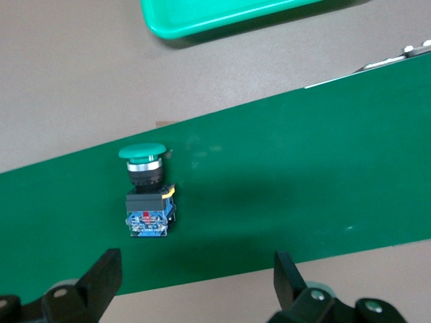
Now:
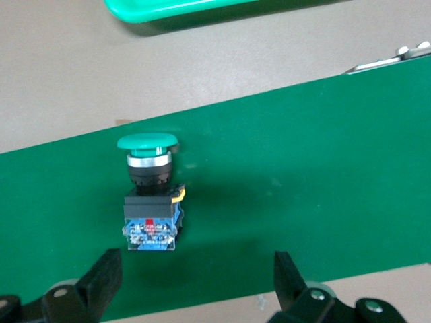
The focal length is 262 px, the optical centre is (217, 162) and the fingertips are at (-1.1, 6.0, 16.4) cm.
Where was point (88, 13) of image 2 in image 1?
[132, 32]
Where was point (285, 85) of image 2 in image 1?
[302, 85]
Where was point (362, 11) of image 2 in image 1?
[373, 12]
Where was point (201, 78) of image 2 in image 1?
[228, 82]
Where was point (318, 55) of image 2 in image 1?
[333, 56]
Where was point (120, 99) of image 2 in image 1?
[159, 104]
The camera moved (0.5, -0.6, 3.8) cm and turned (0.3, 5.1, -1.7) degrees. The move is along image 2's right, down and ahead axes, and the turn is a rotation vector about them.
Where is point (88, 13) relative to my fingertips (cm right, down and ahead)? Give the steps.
Same point in image 1: (132, 32)
Lens distortion: small
Without the rotation = (132, 32) rotated by (-0.3, -5.1, 1.7) degrees = (110, 27)
Shift in x = 110 - 88 = 22 px
Pixels from centre = 110 - 217 = -107 px
Depth = (focal length * move right - pixels from centre * move ahead) / shift = (262 * 0.5 - (-107) * 3.8) / 22 = (131 - (-406.6)) / 22 = 537.6 / 22 = 24.4 cm
Right of the camera ~ -12.2 cm
Down from the camera ~ -14.1 cm
Offset = (right, down, depth) - fingertips = (-12.2, -14.1, 24.4) - (-1.1, 6.0, 16.4) = (-11.1, -20.1, 8.0) cm
Between the fingers? no
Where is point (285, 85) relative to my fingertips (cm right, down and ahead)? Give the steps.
Same point in image 1: (302, 85)
Lens distortion: small
Without the rotation = (302, 85) rotated by (-0.3, -5.1, 1.7) degrees = (279, 91)
Shift in x = 279 - 285 = -6 px, too small to triangulate
Estimated depth ~ 25.1 cm
Right of the camera = (x - centre x) * depth / focal length = (285 - 217) * 25.1 / 262 = 6.5 cm
Down from the camera = (y - centre y) * depth / focal length = (85 - 162) * 25.1 / 262 = -7.4 cm
Offset = (right, down, depth) - fingertips = (6.5, -7.4, 25.1) - (-1.1, 6.0, 16.4) = (7.6, -13.4, 8.7) cm
Between the fingers? no
